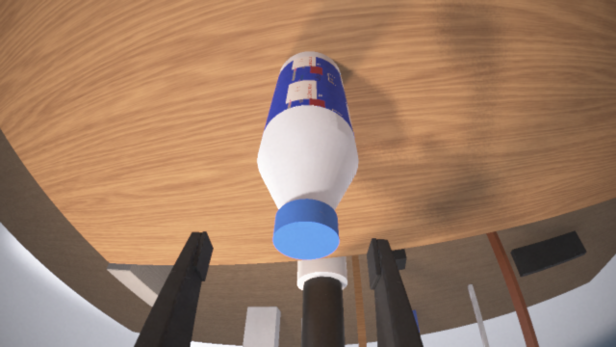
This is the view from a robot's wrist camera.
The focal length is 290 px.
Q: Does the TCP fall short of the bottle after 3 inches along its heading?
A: No.
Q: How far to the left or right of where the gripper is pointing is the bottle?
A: Right 0.4 inches.
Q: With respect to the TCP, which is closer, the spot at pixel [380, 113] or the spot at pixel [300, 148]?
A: The spot at pixel [300, 148].
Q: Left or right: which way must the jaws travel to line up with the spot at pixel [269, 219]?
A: Left.
